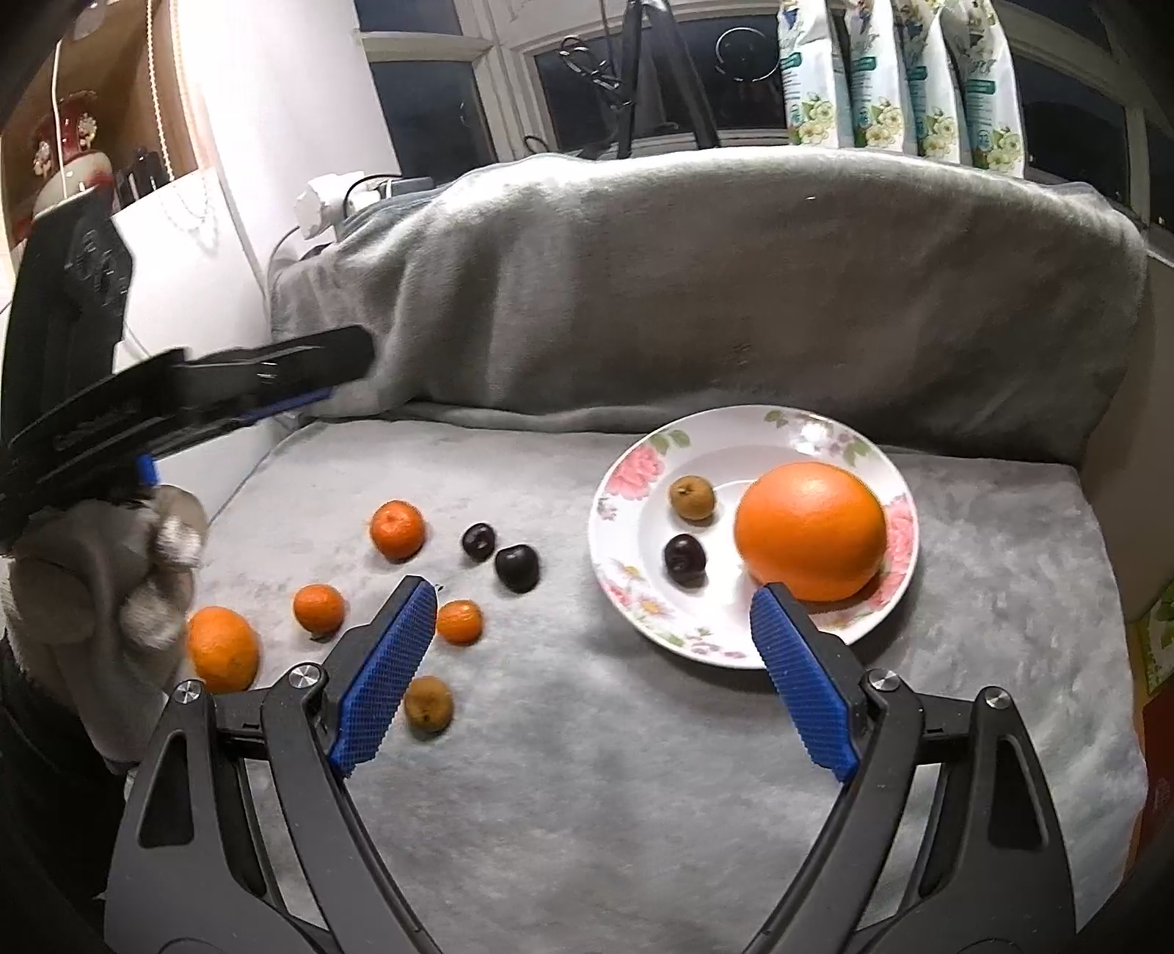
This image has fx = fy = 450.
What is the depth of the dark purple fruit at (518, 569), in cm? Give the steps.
Real size ≈ 2.8 cm
Edges: (511, 546), (525, 592)
Size in the image = sqrt((525 - 511)^2 + (592 - 546)^2) = 48 px
Depth = focal length * real size / size in the image = 450 * 2.8 / 48 = 26.2 cm
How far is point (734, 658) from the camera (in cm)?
16.6
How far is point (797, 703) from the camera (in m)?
0.078
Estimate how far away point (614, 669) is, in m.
0.203
